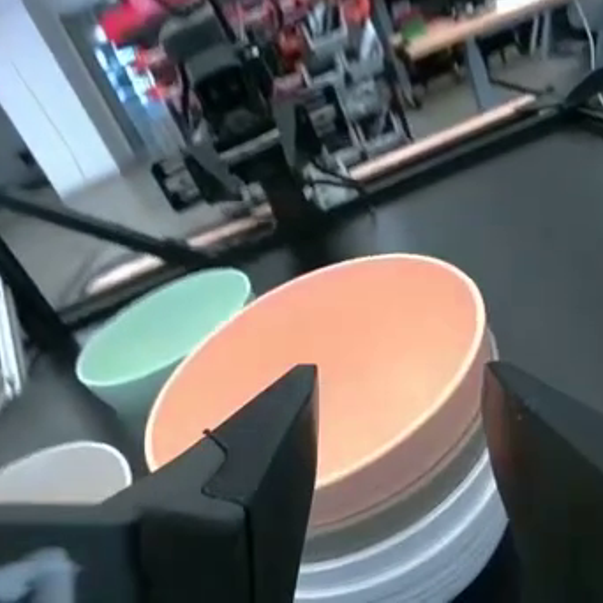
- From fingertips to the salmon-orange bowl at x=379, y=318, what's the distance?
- Roughly 0.189 m.
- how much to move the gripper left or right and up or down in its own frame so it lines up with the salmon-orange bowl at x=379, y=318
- The alignment correction needed for the salmon-orange bowl at x=379, y=318 in the tool frame is 0.008 m to the right and 0.064 m down.
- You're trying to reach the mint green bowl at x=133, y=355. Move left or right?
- Looks like left.
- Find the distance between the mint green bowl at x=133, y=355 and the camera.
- The camera is 0.492 m from the mint green bowl at x=133, y=355.
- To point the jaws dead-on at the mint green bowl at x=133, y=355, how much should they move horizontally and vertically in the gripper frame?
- To center the mint green bowl at x=133, y=355 on the tool axis, the gripper moves 0.194 m to the left and 0.173 m down.
